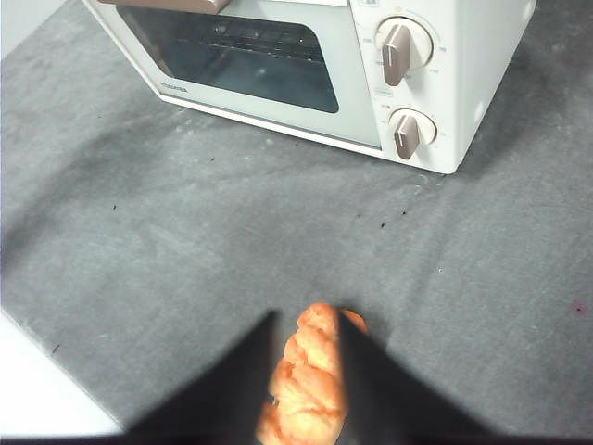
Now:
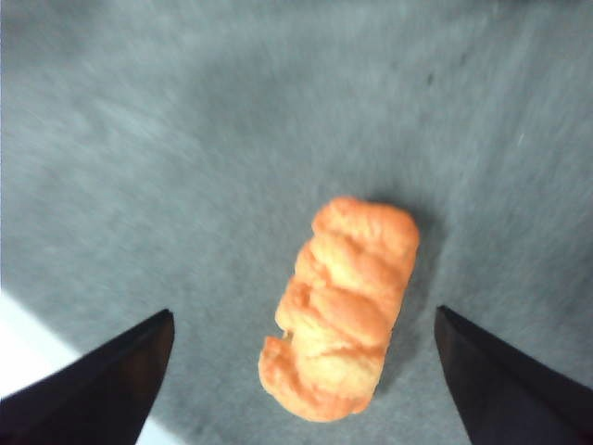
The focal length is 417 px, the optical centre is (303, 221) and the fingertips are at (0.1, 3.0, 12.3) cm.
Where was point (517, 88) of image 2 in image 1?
[438, 235]
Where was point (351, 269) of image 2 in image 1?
[321, 352]
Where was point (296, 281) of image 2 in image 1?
[284, 360]
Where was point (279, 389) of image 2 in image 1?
[266, 436]
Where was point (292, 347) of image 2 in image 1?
[278, 409]
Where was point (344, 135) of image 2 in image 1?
[324, 260]
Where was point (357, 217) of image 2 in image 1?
[327, 316]
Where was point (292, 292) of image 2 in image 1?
[280, 367]
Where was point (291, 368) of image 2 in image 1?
[276, 423]
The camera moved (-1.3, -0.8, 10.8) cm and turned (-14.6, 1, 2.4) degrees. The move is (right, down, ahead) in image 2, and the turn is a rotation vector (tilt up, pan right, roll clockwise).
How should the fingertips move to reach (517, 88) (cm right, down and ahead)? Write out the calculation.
Same point in image 1: (438, 235)
Lens distortion: small
With the camera's turn undone = (438, 235) rotated by (14.6, -1, -2.4) degrees = (432, 122)
Disparity in x = 432 − 517 = -85 px
Pixels from centre = 432 − 303 = 129 px
Depth = (focal length × move right − pixels from centre × move ahead) / disparity = (417 × (-1.3) − 129 × 10.8) / (-85) = (-542.1 − 1393.2) / (-85) = -1935.3 / (-85) = 22.8 cm
Right of the camera ≈ 11.6 cm
Down from the camera ≈ -7.2 cm
From the fingertips = (right, down, depth) − fingertips = (11.6, -7.2, 22.8) − (0.1, 3.0, 12.3) = (11.5, -10.2, 10.5) cm
Between the fingers? no
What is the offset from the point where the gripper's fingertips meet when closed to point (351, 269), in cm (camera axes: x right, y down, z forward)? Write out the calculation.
Same point in image 1: (321, 352)
Lens distortion: small
With the camera's turn undone = (321, 352) rotated by (14.6, -1, -2.4) degrees = (316, 241)
Disparity in x = 316 − 351 = -35 px
Pixels from centre = 316 − 303 = 13 px
Depth = (focal length × move right − pixels from centre × move ahead) / disparity = (417 × (-1.3) − 13 × 10.8) / (-35) = (-542.1 − 140.4) / (-35) = -682.5 / (-35) = 19.5 cm
Right of the camera = (x − centre x) × depth / focal length = (351 − 303) × 19.5 / 417 = 2.2 cm
Down from the camera = (y − centre y) × depth / focal length = (269 − 221) × 19.5 / 417 = 2.2 cm
From the fingertips = (right, down, depth) − fingertips = (2.2, 2.2, 19.5) − (0.1, 3.0, 12.3) = (2.1, -0.8, 7.2) cm
Between the fingers? no
